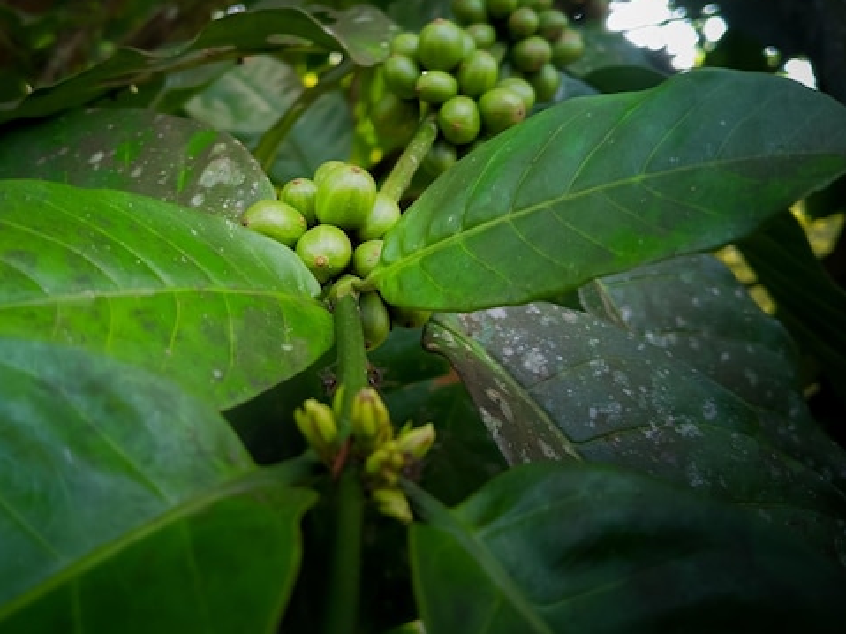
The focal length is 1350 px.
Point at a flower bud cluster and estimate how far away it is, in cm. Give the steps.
Location: (370, 445)
Endpoints: (308, 400), (412, 514)
Size in pixels = √((412 − 308)² + (514 − 400)²) = 154 px
Physical size ≈ 2.7 cm
Distance = focal length × physical size ÷ size in pixels = 1350 × 2.7 ÷ 154 = 23.7 cm
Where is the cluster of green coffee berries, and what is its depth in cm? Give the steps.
Location: (475, 66)
Endpoints: (380, 140), (553, 4)
Size in pixels = √((553 − 380)² + (140 − 4)²) = 220 px
Physical size ≈ 6.2 cm
Distance = focal length × physical size ÷ size in pixels = 1350 × 6.2 ÷ 220 = 38.0 cm
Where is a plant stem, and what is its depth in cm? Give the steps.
Location: (348, 355)
Endpoints: (347, 437), (350, 286)
Size in pixels = √((350 − 347)² + (437 − 286)²) = 151 px
Physical size ≈ 3.0 cm
Distance = focal length × physical size ÷ size in pixels = 1350 × 3.0 ÷ 151 = 26.8 cm
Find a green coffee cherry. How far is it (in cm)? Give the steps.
Location: (345, 196)
Endpoints: (322, 223), (368, 172)
Size in pixels = √((368 − 322)² + (223 − 172)²) = 69 px
Physical size ≈ 1.5 cm
Distance = focal length × physical size ÷ size in pixels = 1350 × 1.5 ÷ 69 = 29.3 cm
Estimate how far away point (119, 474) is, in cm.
22.2
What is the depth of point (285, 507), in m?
0.223
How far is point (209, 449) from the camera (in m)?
0.229
